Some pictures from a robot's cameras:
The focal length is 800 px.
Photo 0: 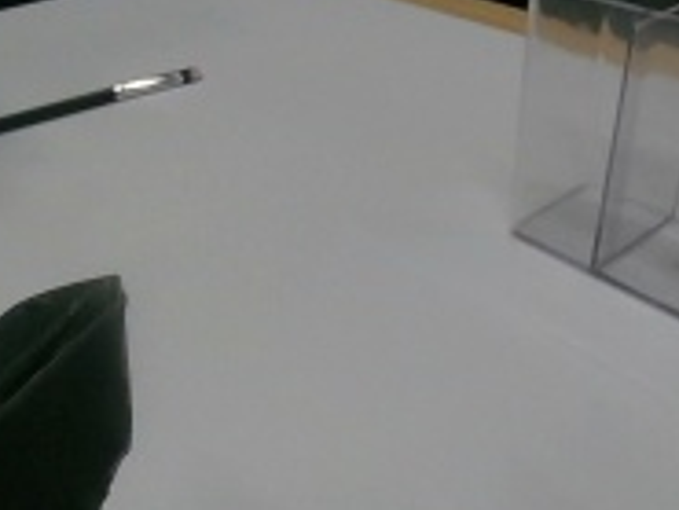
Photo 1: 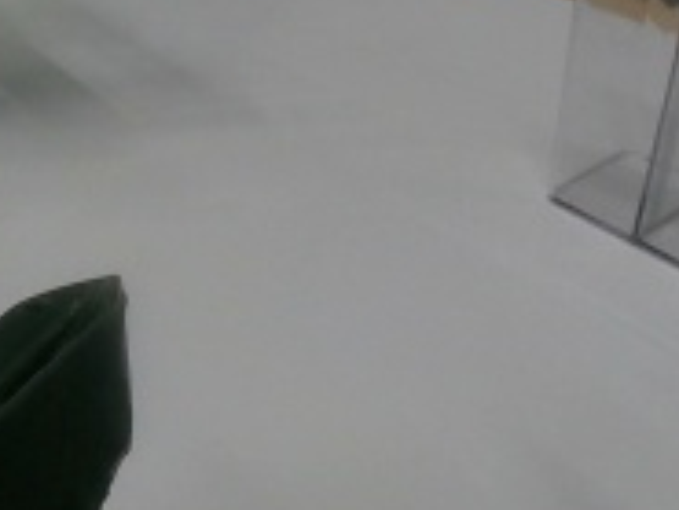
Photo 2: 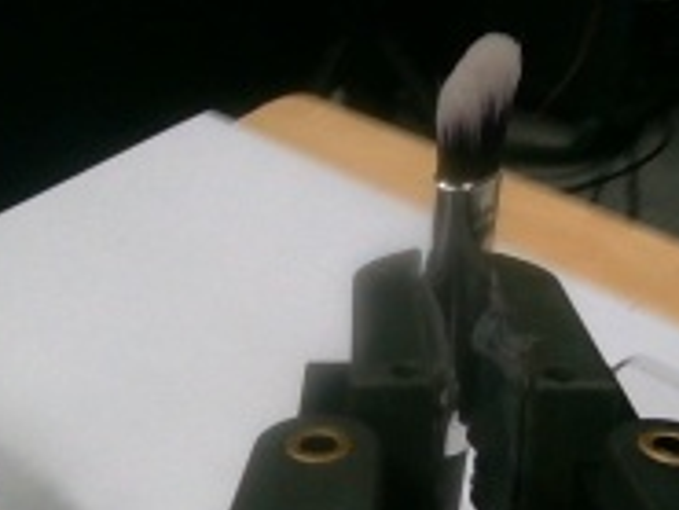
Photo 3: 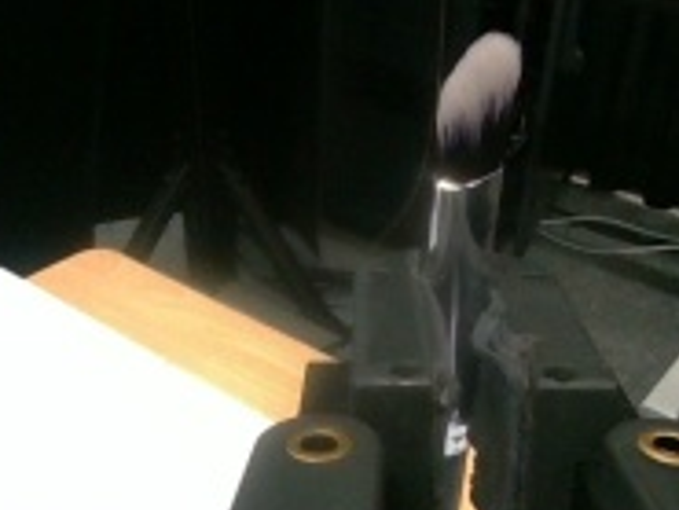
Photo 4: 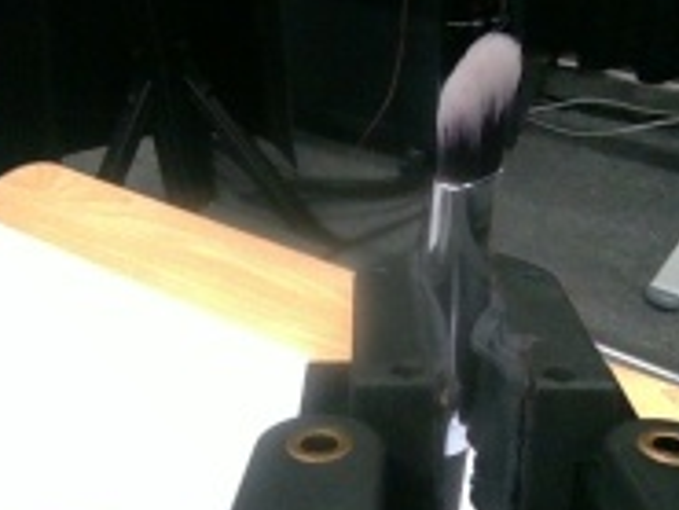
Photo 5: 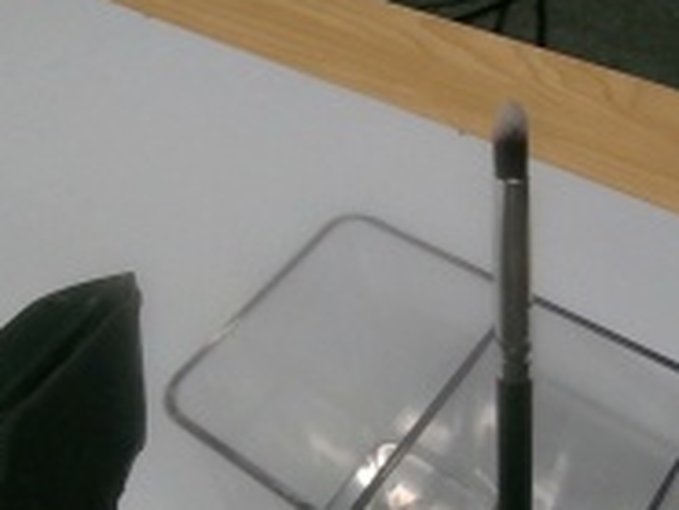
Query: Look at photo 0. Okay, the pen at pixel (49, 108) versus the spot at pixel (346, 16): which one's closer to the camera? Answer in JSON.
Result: {"answer": "pen at pixel (49, 108)"}
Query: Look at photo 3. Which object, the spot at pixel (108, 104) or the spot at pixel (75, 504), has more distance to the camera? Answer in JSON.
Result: {"answer": "spot at pixel (108, 104)"}
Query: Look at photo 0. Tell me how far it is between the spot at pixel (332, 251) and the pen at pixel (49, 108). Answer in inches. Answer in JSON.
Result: {"answer_in": 8.3}
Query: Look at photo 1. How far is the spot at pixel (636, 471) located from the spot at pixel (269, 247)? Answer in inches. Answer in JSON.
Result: {"answer_in": 5.9}
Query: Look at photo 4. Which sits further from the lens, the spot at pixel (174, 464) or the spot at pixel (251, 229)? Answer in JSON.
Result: {"answer": "spot at pixel (251, 229)"}
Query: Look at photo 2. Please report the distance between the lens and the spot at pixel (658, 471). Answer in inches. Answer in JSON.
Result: {"answer_in": 2.5}
